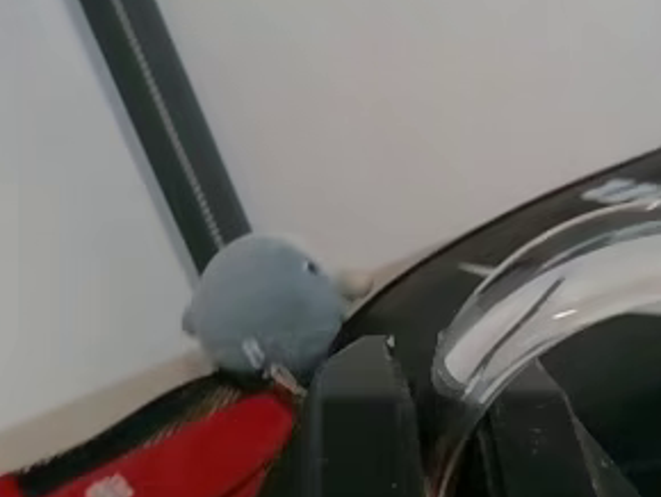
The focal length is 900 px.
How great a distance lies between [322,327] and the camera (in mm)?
394

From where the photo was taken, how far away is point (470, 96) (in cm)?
72.2

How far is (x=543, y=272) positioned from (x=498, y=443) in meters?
0.015

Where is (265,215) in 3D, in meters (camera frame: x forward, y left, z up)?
(0.712, 0.050, 0.025)

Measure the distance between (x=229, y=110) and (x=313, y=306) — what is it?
336mm

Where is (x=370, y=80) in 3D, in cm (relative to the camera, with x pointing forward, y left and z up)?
(70.9, -3.1, 13.0)

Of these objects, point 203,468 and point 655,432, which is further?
point 203,468

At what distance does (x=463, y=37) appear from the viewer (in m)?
0.714

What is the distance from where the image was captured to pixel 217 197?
0.697m

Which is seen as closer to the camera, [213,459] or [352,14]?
[213,459]

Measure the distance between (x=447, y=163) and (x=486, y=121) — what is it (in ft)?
0.147

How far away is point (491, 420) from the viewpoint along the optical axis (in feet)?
0.236

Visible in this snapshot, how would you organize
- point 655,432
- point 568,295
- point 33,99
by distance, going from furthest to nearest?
point 33,99 > point 655,432 > point 568,295

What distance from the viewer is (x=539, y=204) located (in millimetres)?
459

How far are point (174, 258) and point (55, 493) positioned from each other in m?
0.374

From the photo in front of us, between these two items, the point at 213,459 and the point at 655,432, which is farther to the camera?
the point at 213,459

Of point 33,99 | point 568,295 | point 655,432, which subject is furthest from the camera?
point 33,99

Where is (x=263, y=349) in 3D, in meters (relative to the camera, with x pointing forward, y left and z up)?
(0.392, 0.029, -0.044)

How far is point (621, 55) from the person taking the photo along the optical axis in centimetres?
73.5

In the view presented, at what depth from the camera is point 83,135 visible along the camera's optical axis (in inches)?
27.40

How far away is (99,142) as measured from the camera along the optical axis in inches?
27.54

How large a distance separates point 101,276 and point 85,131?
0.113 m
